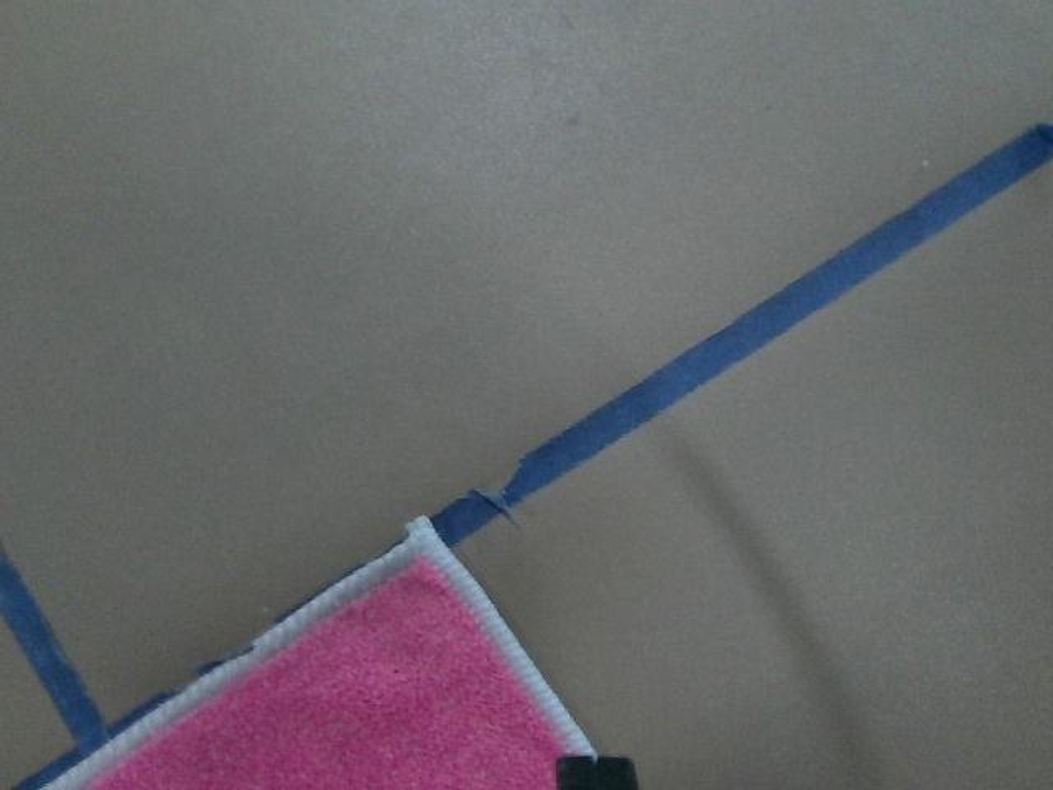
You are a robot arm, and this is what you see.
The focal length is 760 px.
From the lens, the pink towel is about 0.20m away.
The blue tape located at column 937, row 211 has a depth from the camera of 0.21m.
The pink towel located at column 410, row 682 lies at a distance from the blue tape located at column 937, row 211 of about 0.19m.
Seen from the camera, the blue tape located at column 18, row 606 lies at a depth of 0.21m.
